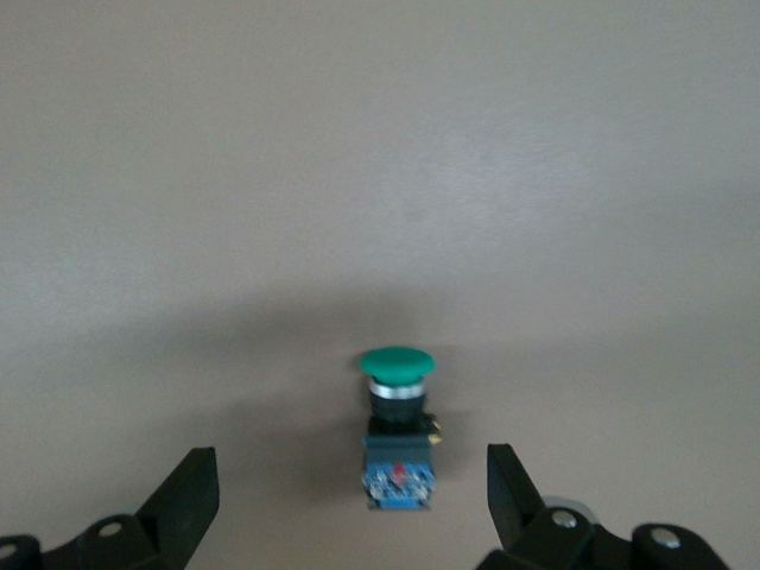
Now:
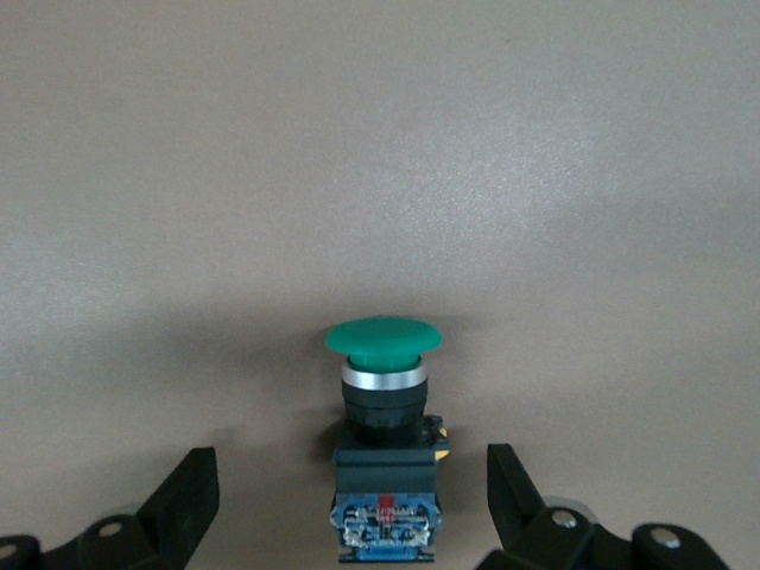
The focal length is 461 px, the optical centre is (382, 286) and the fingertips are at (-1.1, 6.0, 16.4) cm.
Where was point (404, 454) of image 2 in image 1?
[410, 440]
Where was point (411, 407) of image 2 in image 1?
[415, 410]
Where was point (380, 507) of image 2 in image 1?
[395, 474]
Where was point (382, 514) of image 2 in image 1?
[397, 478]
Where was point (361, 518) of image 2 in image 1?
[383, 481]
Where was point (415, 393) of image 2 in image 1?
[417, 402]
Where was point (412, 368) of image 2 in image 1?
[416, 383]
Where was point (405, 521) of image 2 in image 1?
[412, 483]
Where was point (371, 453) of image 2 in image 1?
[389, 439]
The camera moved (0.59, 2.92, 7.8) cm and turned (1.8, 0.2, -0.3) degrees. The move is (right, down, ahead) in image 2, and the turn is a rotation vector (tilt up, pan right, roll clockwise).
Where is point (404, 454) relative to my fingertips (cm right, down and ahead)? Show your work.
In image 1: (410, 440)
Lens distortion: small
Corrected for the turn = (410, 440) rotated by (-1.8, -0.2, 0.3) degrees = (408, 456)
Parallax in x = 408 - 404 = 4 px, too small to triangulate
Depth ≈ 15.1 cm
Right of the camera = (x - centre x) * depth / focal length = (404 - 382) * 15.1 / 461 = 0.7 cm
Down from the camera = (y - centre y) * depth / focal length = (454 - 286) * 15.1 / 461 = 5.5 cm
Offset = (right, down, depth) - fingertips = (0.7, 5.5, 15.1) - (-1.1, 6.0, 16.4) = (1.8, -0.5, -1.3) cm
Between the fingers? yes
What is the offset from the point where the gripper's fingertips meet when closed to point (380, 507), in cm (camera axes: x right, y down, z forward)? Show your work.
In image 1: (395, 474)
Lens distortion: small
Corrected for the turn = (395, 474) rotated by (-1.8, -0.2, 0.3) degrees = (393, 491)
Parallax in y = 491 - 507 = -16 px
Pixels from centre = 491 - 286 = 205 px
Depth = (focal length * move down - pixels from centre * move ahead) / parallax = (461 * 2.92 - 205 * 7.8) / (-16) = (1346.12 - 1599) / (-16) = -252.88 / (-16) = 15.8 cm
Right of the camera = (x - centre x) * depth / focal length = (380 - 382) * 15.8 / 461 = -0.1 cm
Down from the camera = (y - centre y) * depth / focal length = (507 - 286) * 15.8 / 461 = 7.6 cm
Offset = (right, down, depth) - fingertips = (-0.1, 7.6, 15.8) - (-1.1, 6.0, 16.4) = (1.0, 1.6, -0.6) cm
Between the fingers? maybe
